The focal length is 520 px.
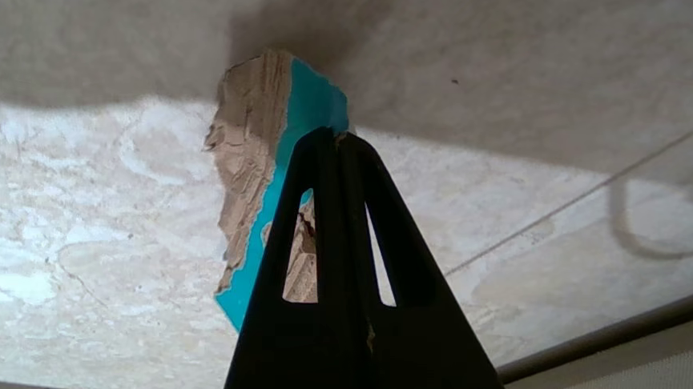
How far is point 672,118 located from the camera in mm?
179

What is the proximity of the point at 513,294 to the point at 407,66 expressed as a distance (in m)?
0.175

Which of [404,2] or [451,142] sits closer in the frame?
[404,2]

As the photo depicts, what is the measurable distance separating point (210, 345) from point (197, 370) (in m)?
0.051

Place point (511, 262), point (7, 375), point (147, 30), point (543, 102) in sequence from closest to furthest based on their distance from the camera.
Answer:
point (147, 30) → point (543, 102) → point (511, 262) → point (7, 375)

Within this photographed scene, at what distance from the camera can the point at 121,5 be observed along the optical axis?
12.6cm

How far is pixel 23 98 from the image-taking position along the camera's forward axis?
0.483ft

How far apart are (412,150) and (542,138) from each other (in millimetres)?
43

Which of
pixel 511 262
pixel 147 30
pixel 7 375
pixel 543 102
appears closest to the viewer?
pixel 147 30

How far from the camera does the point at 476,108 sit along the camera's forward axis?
0.552ft

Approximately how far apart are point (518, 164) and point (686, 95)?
5.2cm

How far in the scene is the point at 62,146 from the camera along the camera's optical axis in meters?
0.167

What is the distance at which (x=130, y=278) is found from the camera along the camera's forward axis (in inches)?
9.71

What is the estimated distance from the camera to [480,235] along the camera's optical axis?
0.234 metres

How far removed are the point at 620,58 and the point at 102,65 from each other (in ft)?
0.485

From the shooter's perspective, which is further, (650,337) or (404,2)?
(650,337)

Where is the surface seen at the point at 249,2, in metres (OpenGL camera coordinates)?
(-0.025, 0.049, -0.129)

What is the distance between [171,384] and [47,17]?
0.332m

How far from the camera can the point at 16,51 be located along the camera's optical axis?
13.3 centimetres

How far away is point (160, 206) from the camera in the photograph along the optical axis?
198 millimetres

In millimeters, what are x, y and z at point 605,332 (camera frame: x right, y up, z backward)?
(152, -82, -334)

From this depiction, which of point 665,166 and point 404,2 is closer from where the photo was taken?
point 404,2

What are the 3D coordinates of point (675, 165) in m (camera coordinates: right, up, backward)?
(0.117, 0.011, -0.201)
